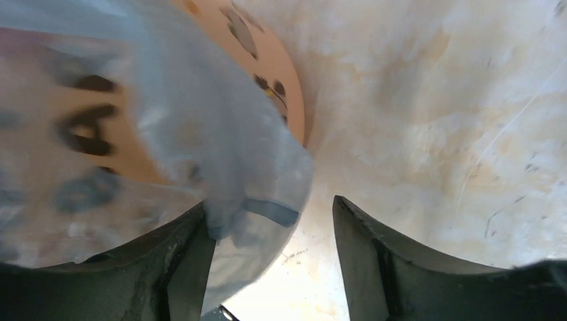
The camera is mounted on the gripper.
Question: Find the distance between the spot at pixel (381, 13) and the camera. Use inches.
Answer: 7.7 inches

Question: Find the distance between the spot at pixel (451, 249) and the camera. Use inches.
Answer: 7.0 inches

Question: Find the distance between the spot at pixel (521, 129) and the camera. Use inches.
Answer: 6.1 inches

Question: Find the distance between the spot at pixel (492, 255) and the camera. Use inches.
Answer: 6.5 inches

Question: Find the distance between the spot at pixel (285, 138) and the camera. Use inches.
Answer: 5.3 inches

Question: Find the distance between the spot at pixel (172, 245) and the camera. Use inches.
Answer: 3.4 inches

